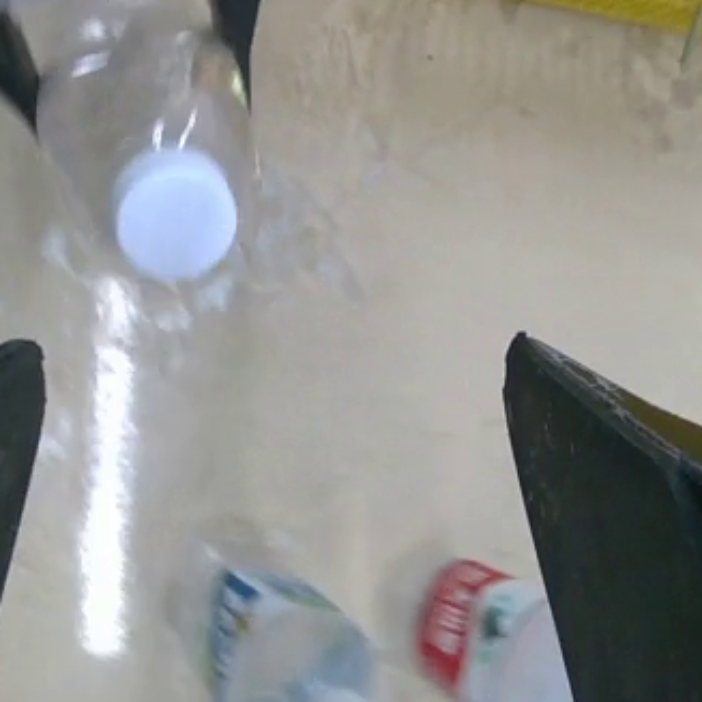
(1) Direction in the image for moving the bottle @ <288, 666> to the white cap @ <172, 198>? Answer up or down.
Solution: Up.
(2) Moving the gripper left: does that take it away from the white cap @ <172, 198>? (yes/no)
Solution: No.
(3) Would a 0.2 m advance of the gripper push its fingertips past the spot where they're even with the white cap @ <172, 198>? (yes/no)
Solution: Yes.
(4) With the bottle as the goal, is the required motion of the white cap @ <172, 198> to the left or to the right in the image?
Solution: Right.
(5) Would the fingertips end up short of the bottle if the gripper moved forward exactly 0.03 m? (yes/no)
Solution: No.
